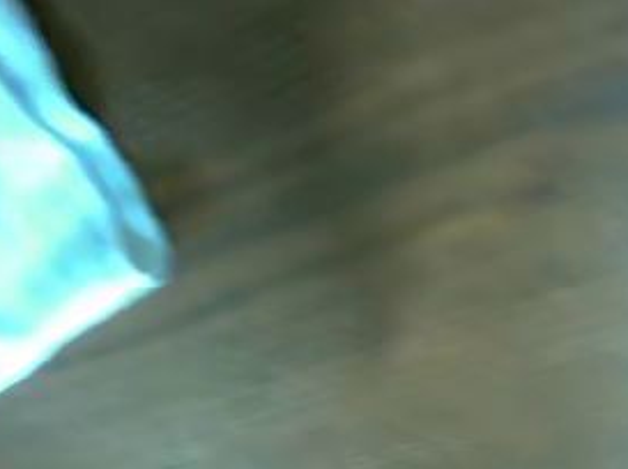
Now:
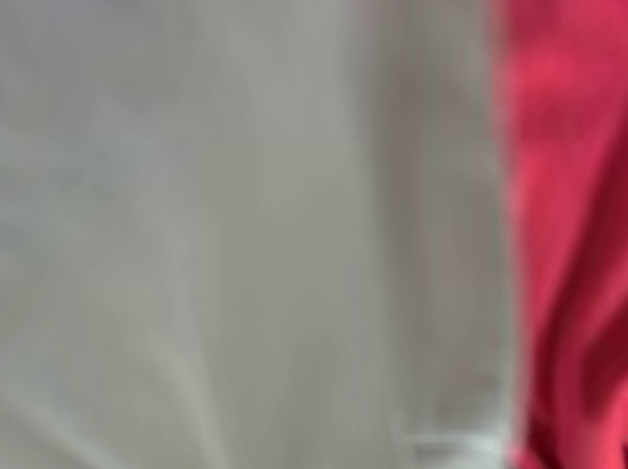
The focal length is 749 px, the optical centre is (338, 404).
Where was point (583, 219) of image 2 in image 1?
out of view
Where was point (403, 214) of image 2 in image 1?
out of view
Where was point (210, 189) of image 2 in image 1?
out of view
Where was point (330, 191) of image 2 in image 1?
out of view
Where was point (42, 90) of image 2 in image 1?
out of view
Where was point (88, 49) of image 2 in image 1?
out of view
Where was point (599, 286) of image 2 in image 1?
out of view
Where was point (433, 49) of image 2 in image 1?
out of view
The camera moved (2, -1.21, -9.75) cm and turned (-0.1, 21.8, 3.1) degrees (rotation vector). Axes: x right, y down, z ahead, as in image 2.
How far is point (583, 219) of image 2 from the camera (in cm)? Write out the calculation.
In image 1: out of view, so can't triangulate
Depth by eye: about 21.2 cm
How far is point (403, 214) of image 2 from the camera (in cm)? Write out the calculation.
In image 1: out of view, so can't triangulate
Depth by eye: about 19.6 cm
